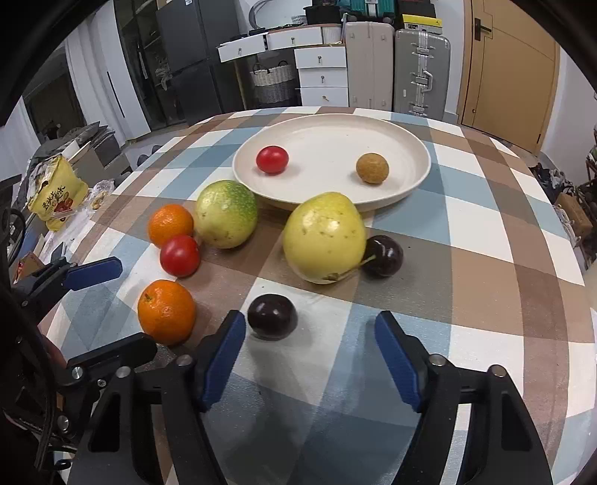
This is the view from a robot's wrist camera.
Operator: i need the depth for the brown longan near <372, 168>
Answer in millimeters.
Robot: 201 mm
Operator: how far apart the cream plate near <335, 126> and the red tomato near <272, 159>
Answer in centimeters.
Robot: 13.1 cm
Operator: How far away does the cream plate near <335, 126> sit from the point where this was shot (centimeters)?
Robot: 28.9 cm
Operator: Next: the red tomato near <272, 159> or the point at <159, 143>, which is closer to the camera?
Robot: The red tomato near <272, 159>
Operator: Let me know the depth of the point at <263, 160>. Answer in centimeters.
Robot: 22.5 cm
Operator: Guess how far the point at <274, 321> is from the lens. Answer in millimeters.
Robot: 125 mm
